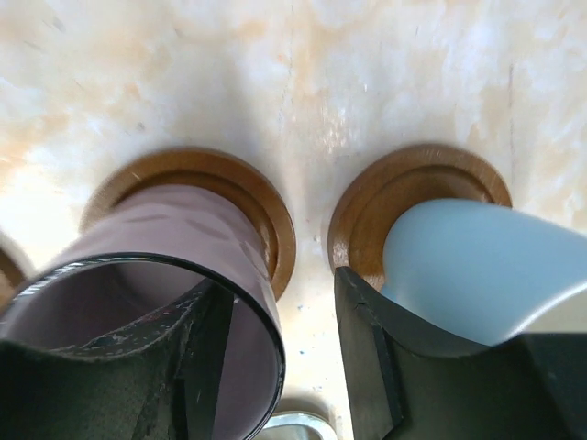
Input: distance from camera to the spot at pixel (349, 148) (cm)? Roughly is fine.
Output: 19
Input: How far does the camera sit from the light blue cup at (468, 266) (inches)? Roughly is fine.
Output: 5
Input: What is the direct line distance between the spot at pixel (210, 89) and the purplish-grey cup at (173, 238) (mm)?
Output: 95
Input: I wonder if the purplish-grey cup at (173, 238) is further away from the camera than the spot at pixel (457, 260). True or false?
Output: false
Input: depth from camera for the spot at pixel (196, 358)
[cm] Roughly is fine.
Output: 9
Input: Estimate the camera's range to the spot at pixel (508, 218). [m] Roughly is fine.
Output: 0.14
